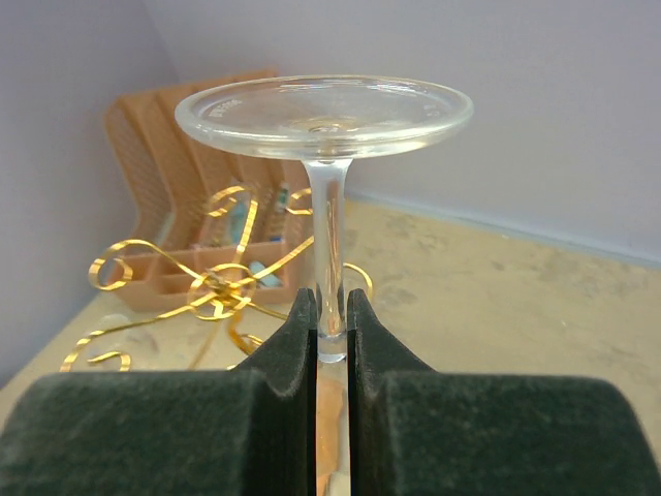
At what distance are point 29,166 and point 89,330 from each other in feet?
1.025

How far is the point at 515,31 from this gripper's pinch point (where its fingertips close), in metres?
0.520

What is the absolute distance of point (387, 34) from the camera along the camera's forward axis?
59.7cm

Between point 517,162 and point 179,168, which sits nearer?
point 517,162

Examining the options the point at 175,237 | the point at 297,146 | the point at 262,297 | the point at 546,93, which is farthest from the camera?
the point at 175,237

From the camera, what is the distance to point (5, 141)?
66.2 centimetres

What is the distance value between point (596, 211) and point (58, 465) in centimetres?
74.4

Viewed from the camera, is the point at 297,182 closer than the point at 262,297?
No

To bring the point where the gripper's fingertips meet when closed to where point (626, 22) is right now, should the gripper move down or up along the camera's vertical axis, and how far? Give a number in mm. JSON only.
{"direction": "up", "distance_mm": 275}

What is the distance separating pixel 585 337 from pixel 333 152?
2.016 ft

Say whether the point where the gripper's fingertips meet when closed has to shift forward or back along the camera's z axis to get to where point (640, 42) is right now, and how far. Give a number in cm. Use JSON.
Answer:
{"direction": "forward", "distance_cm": 30.7}

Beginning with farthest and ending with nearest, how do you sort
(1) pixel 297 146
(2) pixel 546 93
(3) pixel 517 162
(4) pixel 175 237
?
(4) pixel 175 237 → (3) pixel 517 162 → (2) pixel 546 93 → (1) pixel 297 146

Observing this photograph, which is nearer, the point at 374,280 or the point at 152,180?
the point at 374,280

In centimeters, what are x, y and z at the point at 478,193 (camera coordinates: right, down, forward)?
(25.2, -10.7, 72.3)

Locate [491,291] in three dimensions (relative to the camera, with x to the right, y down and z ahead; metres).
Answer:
(0.246, 0.061, 0.647)

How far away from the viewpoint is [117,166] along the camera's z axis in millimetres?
830

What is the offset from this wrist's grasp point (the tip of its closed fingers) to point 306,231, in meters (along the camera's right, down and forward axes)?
(-0.062, -0.059, 0.669)

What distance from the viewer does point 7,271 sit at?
70.9 centimetres

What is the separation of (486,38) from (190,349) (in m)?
0.655

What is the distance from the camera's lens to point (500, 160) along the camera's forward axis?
65.4 centimetres

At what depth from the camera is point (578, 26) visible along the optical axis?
474 mm

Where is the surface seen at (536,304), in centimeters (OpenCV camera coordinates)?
(30.5, 7.8, 61.7)

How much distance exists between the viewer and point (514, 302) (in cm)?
62.6

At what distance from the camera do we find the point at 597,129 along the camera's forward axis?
546 mm

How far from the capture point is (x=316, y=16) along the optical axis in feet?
2.071

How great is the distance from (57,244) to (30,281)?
3.19 inches

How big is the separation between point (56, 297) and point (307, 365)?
0.898 m
